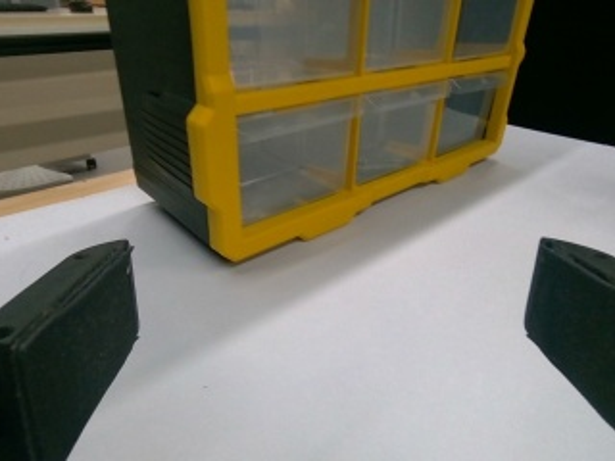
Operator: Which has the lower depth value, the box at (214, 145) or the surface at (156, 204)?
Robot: The box at (214, 145).
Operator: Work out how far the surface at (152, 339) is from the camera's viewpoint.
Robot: 23.6 cm.
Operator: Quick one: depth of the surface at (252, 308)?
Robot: 26.4 cm.
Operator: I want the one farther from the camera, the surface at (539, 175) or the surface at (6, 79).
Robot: The surface at (6, 79).
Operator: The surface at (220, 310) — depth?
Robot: 26.0 cm.
